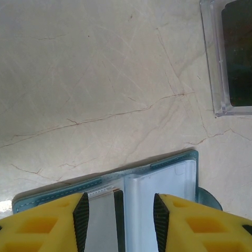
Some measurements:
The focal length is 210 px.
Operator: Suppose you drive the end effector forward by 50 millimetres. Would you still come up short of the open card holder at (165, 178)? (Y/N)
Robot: Y
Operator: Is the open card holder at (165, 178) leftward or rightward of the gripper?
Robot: Right
